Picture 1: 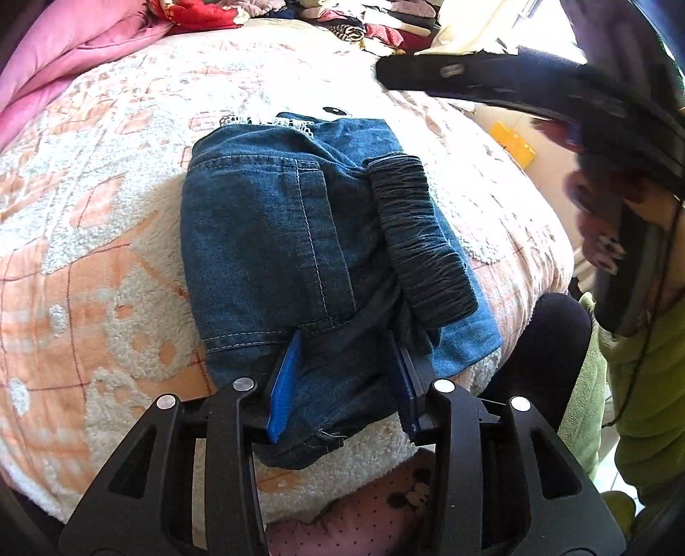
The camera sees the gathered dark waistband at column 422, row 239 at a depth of 12.1 centimetres.
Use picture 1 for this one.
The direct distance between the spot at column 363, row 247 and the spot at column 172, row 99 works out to 28.9 centimetres.
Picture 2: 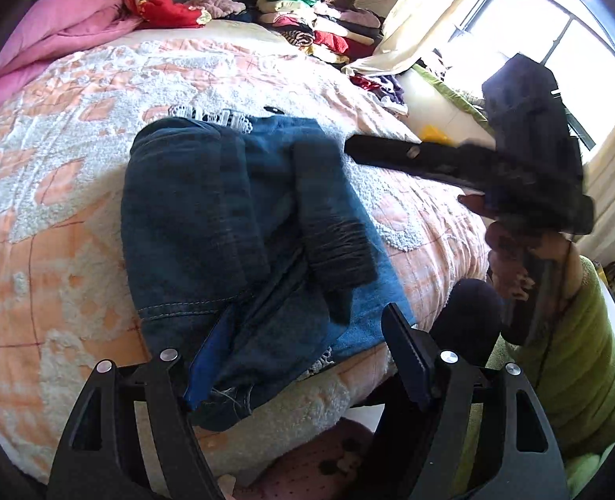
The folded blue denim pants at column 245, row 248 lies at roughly 11.2 centimetres from the camera.
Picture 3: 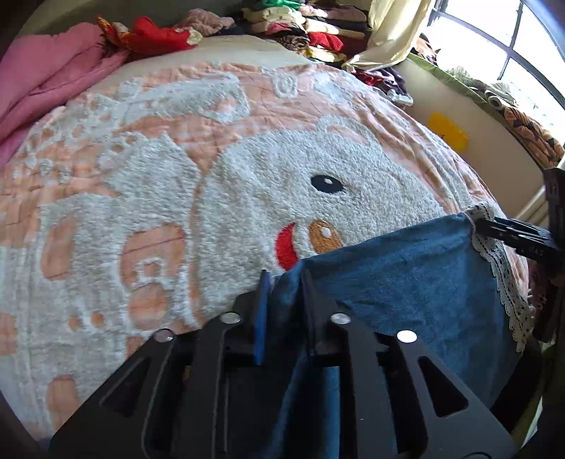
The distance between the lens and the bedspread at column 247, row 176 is 17.2 centimetres.
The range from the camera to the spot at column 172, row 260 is 11.9 centimetres.
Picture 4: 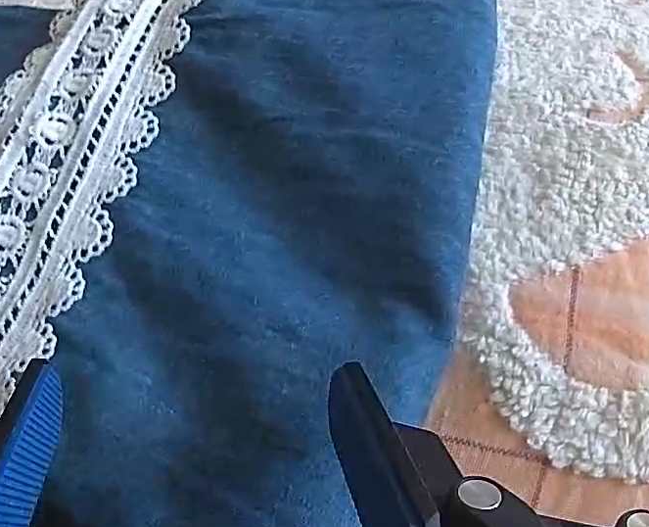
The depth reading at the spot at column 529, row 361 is 15.5 centimetres.
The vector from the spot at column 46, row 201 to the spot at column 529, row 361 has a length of 15.0 centimetres.
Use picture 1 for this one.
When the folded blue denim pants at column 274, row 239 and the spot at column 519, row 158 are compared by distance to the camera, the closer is the folded blue denim pants at column 274, row 239.
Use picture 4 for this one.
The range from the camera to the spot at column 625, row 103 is 20.3 centimetres.
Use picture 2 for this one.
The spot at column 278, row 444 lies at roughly 13.1 centimetres from the camera.
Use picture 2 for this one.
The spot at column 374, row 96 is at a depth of 126.2 centimetres.
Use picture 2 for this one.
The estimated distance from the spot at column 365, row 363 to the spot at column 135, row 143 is 23.6 centimetres.
